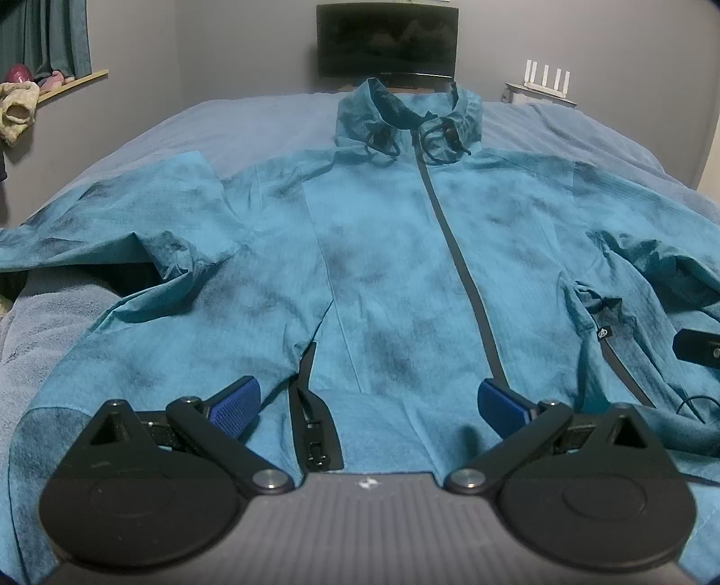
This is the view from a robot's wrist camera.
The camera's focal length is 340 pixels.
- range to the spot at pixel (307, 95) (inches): 39
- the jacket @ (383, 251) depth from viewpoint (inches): 15
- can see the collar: Y.
